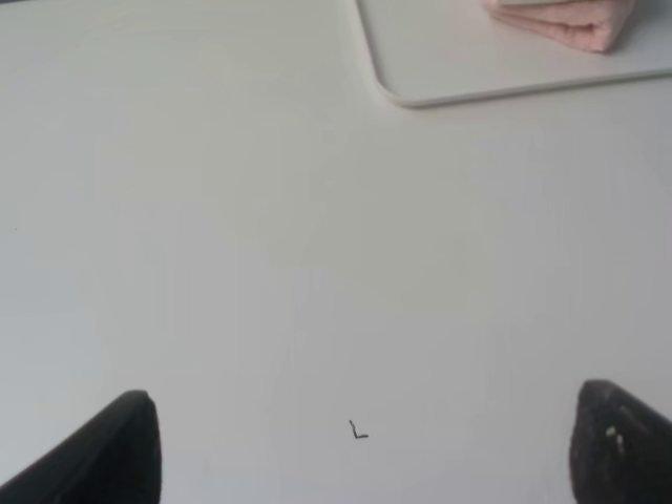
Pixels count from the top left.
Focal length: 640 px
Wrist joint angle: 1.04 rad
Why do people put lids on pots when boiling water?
A lid traps heat, so the water boils faster.
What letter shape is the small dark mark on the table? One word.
L
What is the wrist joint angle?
1.04 rad
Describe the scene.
A mostly bare, pale surface fills the view, with a small dark mark near the bottom. At the top right is part of a white tray with folded pink cloth on it. Two dark gripper tips show at the lower corners.
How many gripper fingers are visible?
Two
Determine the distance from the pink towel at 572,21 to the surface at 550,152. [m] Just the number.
0.123
